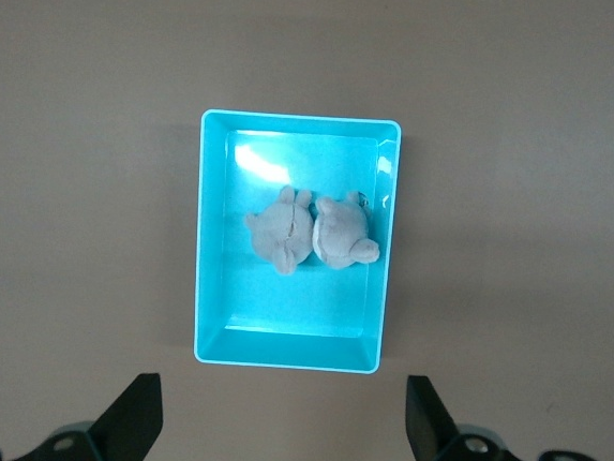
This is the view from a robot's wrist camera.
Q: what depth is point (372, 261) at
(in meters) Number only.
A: 0.537
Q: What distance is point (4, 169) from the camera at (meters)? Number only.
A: 0.614
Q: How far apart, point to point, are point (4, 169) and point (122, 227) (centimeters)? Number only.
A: 19.1
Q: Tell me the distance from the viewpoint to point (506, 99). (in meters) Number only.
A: 0.594
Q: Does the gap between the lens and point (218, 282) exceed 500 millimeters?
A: Yes.
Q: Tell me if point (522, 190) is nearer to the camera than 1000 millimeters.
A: Yes.
